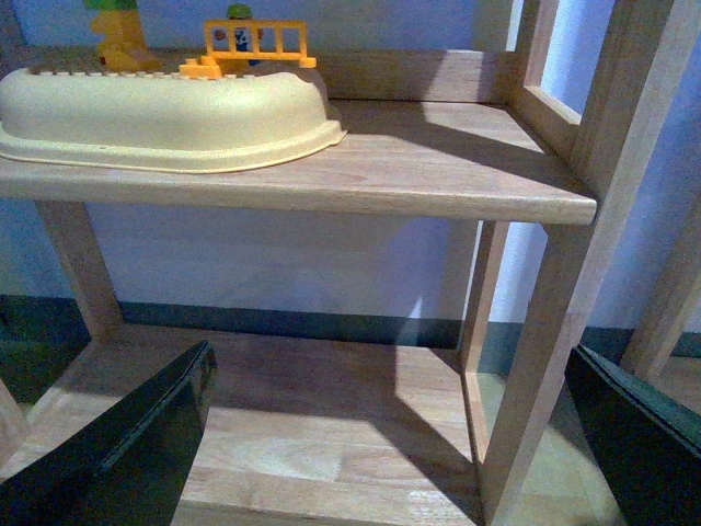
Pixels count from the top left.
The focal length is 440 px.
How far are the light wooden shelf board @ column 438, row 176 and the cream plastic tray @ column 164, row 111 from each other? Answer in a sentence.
The Euclidean distance from the light wooden shelf board @ column 438, row 176 to the cream plastic tray @ column 164, row 111 measures 7.3 inches.

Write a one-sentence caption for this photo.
A wooden shelving unit stands against a wall, with a cream plastic toy base and colourful toy pieces on its upper shelf.

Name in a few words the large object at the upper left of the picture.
Cream plastic toy base

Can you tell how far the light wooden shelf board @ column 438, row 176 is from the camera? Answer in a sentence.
Along the camera's viewing axis, the light wooden shelf board @ column 438, row 176 is 11.5 inches out.

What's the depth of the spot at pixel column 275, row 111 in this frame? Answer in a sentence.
From where the picture was taken, the spot at pixel column 275, row 111 is about 11.6 inches away.

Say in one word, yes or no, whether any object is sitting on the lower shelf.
No

